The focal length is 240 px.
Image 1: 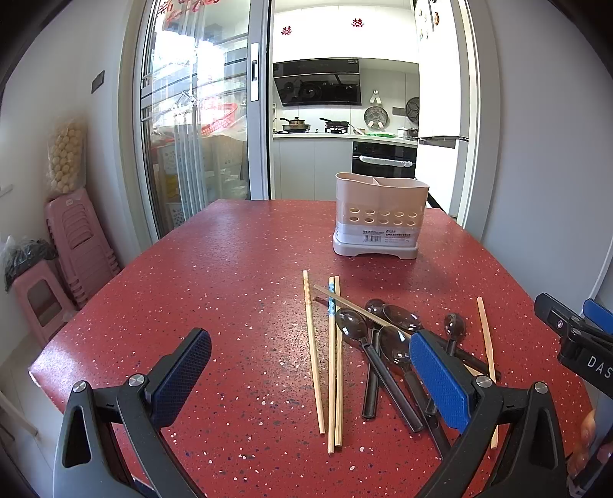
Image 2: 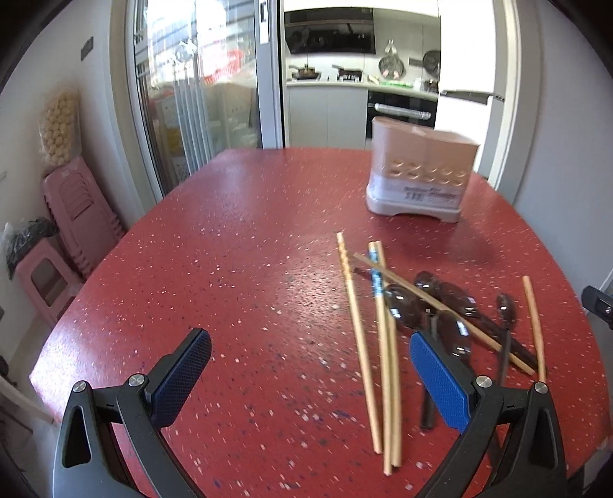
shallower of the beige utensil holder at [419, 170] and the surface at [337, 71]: the beige utensil holder at [419, 170]
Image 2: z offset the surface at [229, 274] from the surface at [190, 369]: 16.4 centimetres
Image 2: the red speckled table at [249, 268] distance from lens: 25.3 centimetres
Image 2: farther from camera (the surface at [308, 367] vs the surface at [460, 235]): the surface at [460, 235]
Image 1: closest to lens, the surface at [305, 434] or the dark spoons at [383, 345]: the surface at [305, 434]
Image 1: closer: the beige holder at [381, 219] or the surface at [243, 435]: the surface at [243, 435]
